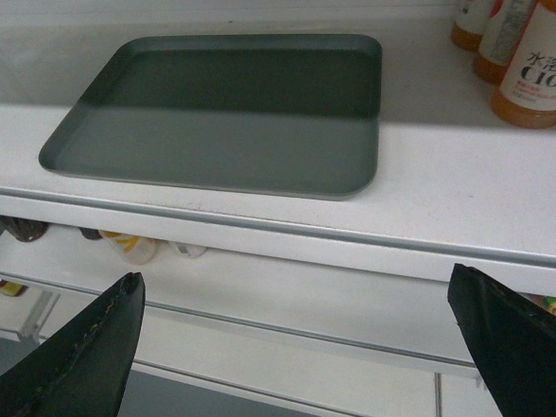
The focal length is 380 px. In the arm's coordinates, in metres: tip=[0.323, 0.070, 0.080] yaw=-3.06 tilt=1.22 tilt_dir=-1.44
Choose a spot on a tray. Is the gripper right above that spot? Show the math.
Tray: pixel (203, 135)
Where the gripper would land: (311, 411)
Offset right in the picture: about -0.095 m
Offset up in the picture: about 0.257 m
Picture right, in the arm's axes = (cos(yaw), sin(yaw)) = (cos(-3.06), sin(-3.06)) = (-0.997, -0.082)
Picture up, in the arm's axes = (-sin(yaw), cos(yaw)) = (0.082, -0.997)
Move = offset right * picture right + offset up * picture up = -0.095 * (-0.997, -0.082) + 0.257 * (0.082, -0.997) = (0.116, -0.248) m
New position = tip + move = (0.323, 0.070) + (0.116, -0.248) = (0.439, -0.178) m
Length of the move = sqrt(0.116^2 + (-0.248)^2) = 0.274 m
Lined up (within 0.02 m)? 0.274 >= 0.02, so no
